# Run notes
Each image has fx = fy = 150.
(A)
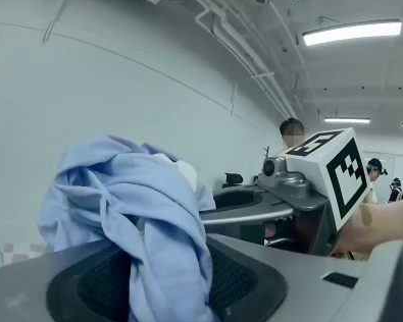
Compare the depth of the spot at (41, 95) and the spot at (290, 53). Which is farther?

The spot at (290, 53).

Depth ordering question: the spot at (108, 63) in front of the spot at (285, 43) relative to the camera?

Yes.

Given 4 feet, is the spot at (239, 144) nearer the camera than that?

No.

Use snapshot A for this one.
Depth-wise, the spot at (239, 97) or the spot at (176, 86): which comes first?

The spot at (176, 86).

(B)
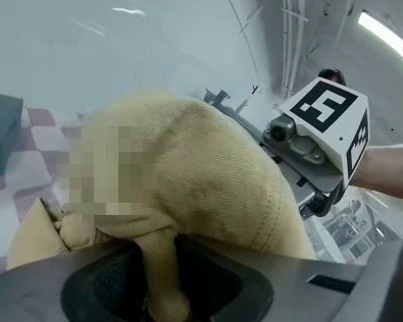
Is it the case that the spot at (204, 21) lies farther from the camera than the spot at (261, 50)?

No.

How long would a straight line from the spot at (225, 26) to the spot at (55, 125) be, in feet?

7 feet.

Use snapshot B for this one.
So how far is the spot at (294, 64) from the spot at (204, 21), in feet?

8 feet.

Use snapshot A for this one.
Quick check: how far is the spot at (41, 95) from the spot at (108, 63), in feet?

2 feet.

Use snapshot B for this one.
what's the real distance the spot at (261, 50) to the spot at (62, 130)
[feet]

11 feet.

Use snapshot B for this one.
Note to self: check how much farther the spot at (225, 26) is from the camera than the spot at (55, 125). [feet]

4 feet.

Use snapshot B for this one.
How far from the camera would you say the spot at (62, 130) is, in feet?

1 foot.

